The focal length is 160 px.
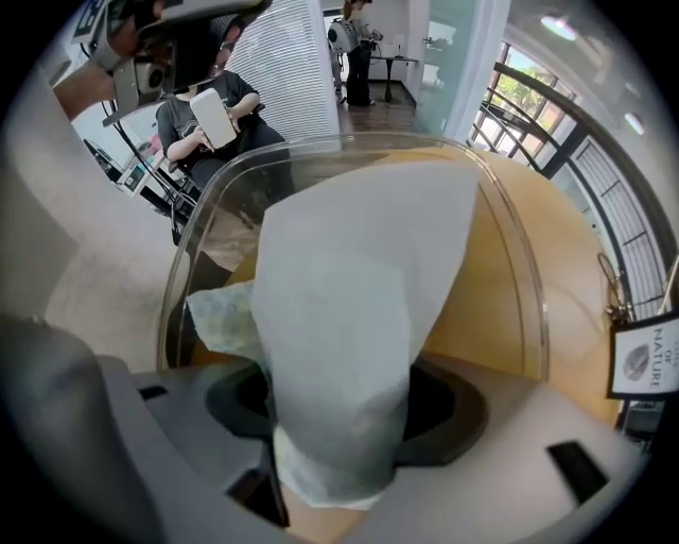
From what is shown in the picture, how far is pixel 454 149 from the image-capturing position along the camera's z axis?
128mm

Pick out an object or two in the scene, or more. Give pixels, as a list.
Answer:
- clear container (528, 286)
- white packet (361, 286)
